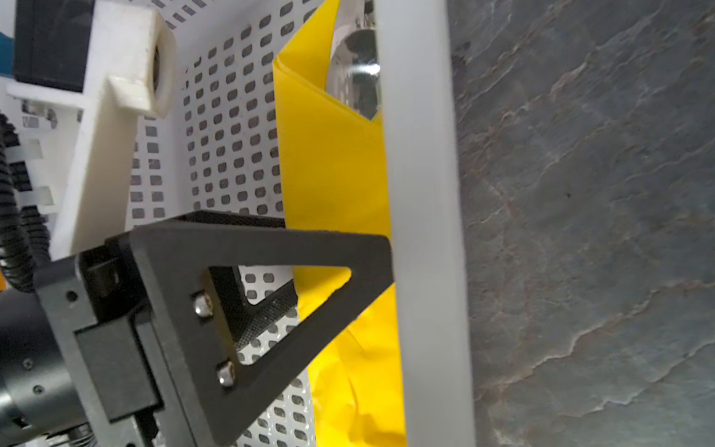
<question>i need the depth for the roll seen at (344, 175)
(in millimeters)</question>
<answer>That's 171mm.</answer>
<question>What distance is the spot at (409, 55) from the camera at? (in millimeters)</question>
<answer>Around 83mm.</answer>
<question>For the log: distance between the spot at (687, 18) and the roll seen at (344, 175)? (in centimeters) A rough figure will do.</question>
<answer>I get 11cm.</answer>
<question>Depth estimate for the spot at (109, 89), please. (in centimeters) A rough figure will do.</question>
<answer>The camera is 12cm from the spot at (109, 89).</answer>
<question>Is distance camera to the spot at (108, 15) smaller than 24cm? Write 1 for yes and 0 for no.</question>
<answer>1</answer>
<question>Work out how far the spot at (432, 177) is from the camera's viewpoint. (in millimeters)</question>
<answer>About 80mm.</answer>
